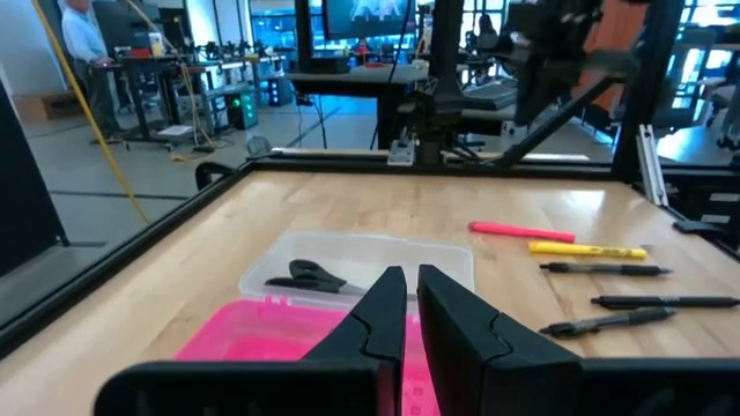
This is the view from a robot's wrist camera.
If the scissors seen at (309, 277) is dragged toward the pink pen seen at (479, 227), which side of the scissors seen at (309, 277) leads, left or right?
Answer: right
Which direction, right or left, would a camera pan that heads toward the yellow pen seen at (546, 247)?
Answer: right
From the camera's view, which of right or left makes the statement 'the scissors seen at (309, 277) lies to the ___ of the pink pen seen at (479, 227)' untrue?
Answer: right
